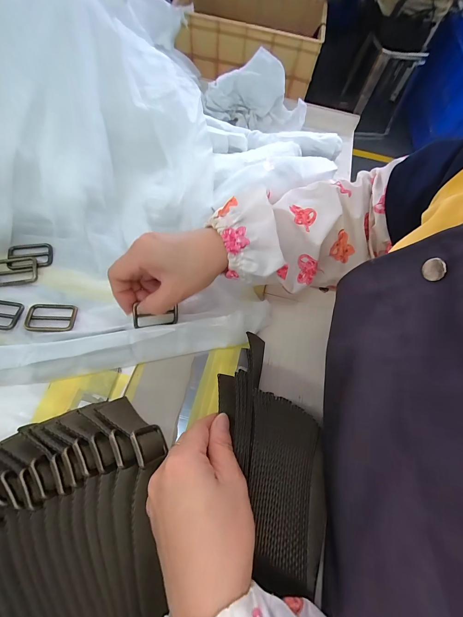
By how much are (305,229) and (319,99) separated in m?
2.358

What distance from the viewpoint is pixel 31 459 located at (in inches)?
7.64

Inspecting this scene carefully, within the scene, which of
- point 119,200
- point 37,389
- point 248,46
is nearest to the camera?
point 37,389

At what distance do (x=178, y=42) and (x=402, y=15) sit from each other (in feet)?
3.980

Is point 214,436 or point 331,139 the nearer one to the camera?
point 214,436

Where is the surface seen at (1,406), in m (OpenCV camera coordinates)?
(-0.203, 0.086, 0.237)

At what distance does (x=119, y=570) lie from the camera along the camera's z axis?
179 millimetres

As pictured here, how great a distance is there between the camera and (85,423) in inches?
8.27

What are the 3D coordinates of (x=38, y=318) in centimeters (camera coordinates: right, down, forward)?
(-19.3, 1.0, 26.9)

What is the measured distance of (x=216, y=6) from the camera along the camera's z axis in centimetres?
133.8

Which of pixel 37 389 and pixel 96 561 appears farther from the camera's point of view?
pixel 37 389

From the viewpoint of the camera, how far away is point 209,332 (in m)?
0.264

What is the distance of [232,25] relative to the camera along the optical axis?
1371 mm

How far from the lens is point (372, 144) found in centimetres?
200.9

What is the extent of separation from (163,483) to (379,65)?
237.4cm

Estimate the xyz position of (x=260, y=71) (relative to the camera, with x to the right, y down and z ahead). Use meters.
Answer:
(0.044, -0.363, 0.412)

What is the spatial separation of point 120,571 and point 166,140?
1.328 feet

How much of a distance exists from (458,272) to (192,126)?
31.8 centimetres

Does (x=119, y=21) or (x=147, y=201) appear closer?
(x=147, y=201)

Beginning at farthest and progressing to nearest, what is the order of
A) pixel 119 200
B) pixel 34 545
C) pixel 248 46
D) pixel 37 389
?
pixel 248 46
pixel 119 200
pixel 37 389
pixel 34 545

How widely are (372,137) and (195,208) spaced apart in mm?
2275

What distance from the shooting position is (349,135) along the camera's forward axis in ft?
1.577

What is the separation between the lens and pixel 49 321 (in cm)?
26.9
